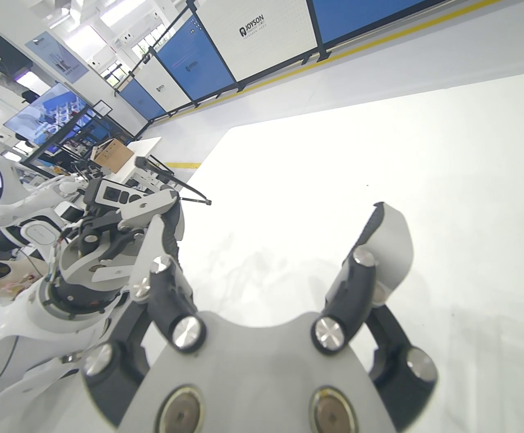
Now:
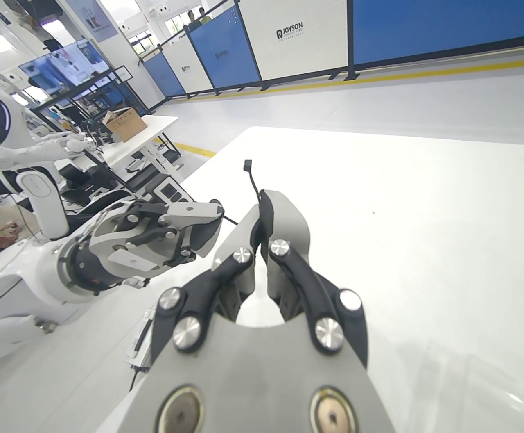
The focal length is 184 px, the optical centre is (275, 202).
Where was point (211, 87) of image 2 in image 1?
[189, 100]
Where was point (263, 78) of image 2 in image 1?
[237, 79]
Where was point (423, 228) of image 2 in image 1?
[421, 188]
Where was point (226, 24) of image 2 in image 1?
[190, 35]
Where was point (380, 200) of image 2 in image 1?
[372, 170]
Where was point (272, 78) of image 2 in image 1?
[246, 77]
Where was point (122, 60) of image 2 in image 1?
[99, 95]
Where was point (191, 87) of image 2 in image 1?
[170, 105]
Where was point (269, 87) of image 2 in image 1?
[245, 87]
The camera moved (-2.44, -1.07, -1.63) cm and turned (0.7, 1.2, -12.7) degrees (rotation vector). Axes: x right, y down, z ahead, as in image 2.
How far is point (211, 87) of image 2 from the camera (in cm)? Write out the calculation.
Match in image 1: (189, 100)
Lens distortion: small
With the camera's turn undone = (189, 100) rotated by (-0.7, -1.2, 12.7) degrees = (209, 85)
Parallax in x = 209 - 211 = -2 px, too small to triangulate
Estimated depth ~ 351.6 cm
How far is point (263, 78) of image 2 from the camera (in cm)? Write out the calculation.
Match in image 1: (237, 79)
Lens distortion: small
With the camera's turn undone = (237, 79) rotated by (-0.7, -1.2, 12.7) degrees = (261, 76)
Parallax in x = 261 - 263 = -2 px, too small to triangulate
Estimated depth ~ 276.2 cm
